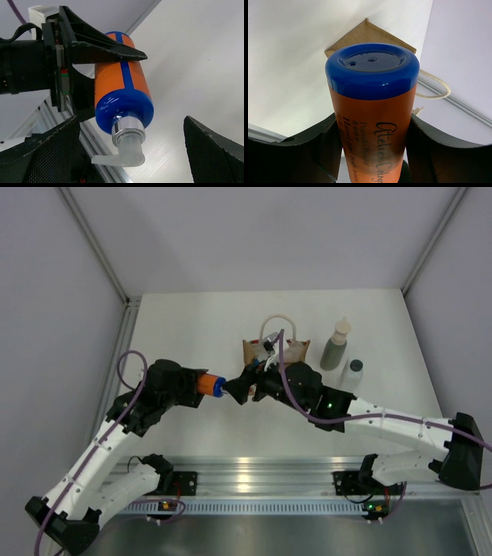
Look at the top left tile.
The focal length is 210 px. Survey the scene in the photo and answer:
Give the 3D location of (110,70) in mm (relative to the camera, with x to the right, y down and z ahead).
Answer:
(-11, -20, 208)

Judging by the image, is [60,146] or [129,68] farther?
[129,68]

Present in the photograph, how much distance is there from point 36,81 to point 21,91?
0.023 m

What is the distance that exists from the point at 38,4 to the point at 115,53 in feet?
1.528

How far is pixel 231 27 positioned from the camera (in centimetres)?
45.4

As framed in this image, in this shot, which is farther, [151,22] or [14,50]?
[151,22]

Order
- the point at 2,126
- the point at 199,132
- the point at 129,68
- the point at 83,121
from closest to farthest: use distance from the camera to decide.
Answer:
the point at 199,132
the point at 129,68
the point at 83,121
the point at 2,126

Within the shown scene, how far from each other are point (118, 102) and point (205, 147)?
91mm

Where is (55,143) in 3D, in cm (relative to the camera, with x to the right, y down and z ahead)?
(-3.3, 2.6, 10.5)

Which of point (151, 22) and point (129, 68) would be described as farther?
point (151, 22)

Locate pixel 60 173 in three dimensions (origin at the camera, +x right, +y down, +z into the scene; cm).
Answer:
(-3.2, 4.3, 11.2)

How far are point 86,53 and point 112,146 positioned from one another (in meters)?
0.331

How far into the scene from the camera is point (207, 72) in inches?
17.30

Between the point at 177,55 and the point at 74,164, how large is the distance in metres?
0.348

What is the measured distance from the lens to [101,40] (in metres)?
0.236

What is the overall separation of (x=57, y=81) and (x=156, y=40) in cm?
41.1

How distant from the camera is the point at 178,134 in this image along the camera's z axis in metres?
0.412

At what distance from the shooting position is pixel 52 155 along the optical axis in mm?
101

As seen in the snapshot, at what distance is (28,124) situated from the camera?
0.705 meters

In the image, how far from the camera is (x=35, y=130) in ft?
2.189

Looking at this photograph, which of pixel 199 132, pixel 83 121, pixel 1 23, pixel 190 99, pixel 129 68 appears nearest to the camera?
pixel 199 132

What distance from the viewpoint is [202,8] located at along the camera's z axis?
20.80 inches

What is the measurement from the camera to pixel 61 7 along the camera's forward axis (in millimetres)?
244
